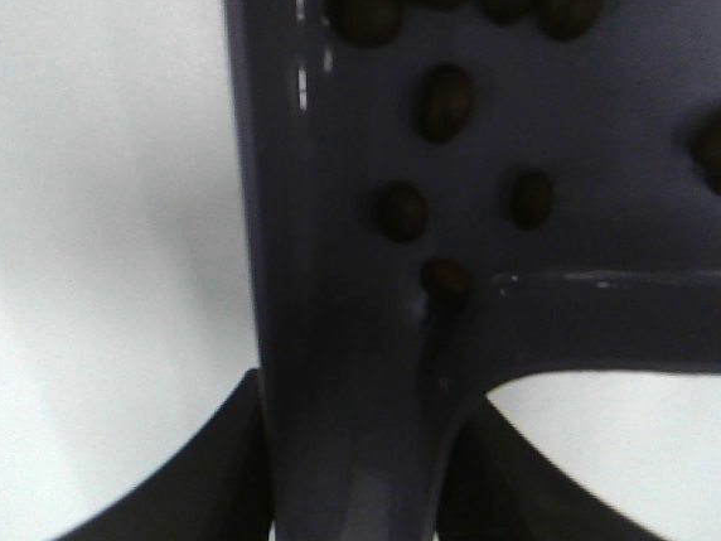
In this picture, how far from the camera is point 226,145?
Its depth is about 5.2 in.
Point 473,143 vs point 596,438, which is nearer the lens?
Point 473,143 is closer.
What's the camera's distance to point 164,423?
About 6.7 in.
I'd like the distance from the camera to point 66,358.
Roughly 6.2 in.
